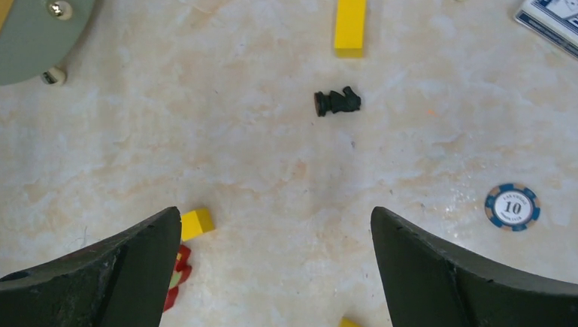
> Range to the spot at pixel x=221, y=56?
35.2 cm.
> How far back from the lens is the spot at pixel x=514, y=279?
7.1 cm.
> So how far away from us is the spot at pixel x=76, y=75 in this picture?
40.2 cm.
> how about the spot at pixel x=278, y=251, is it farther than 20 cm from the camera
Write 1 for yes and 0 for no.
1
